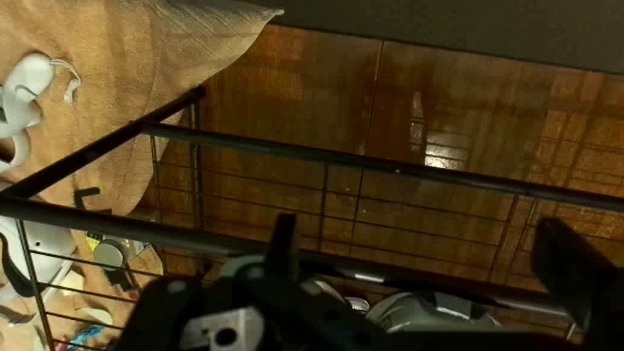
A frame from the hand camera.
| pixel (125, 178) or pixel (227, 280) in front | pixel (227, 280) |
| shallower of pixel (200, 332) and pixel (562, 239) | pixel (200, 332) |
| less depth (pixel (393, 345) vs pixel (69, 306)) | pixel (393, 345) |
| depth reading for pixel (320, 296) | 3.9 inches |
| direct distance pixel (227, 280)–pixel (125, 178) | 23.5 inches |
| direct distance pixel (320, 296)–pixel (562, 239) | 3.4 inches |
